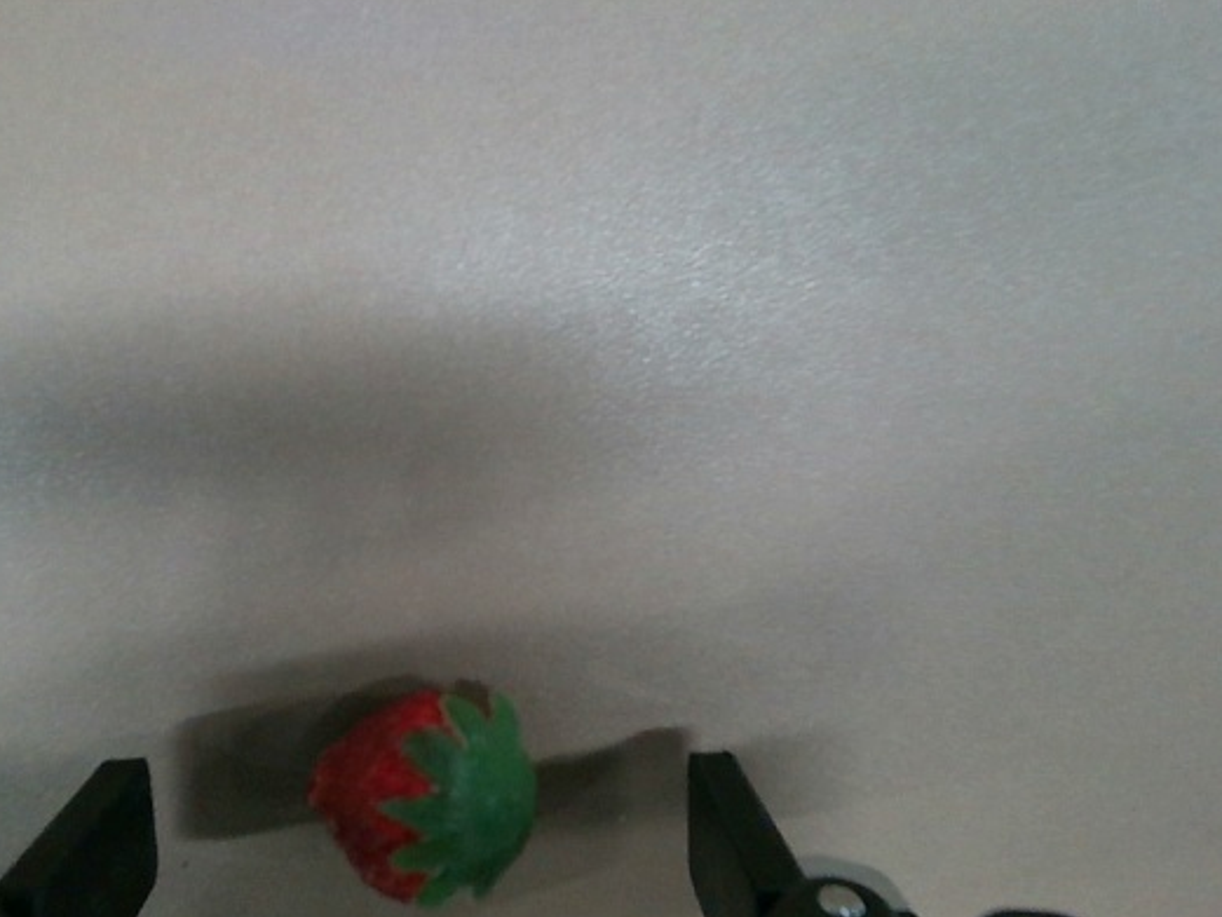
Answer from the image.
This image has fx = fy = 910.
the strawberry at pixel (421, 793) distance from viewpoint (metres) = 0.134
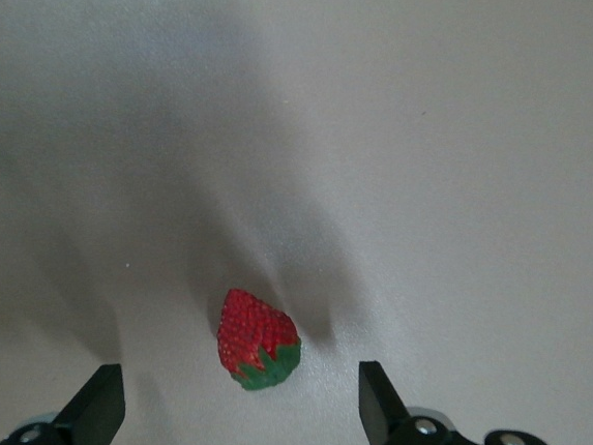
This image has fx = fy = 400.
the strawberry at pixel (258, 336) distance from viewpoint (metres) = 0.144
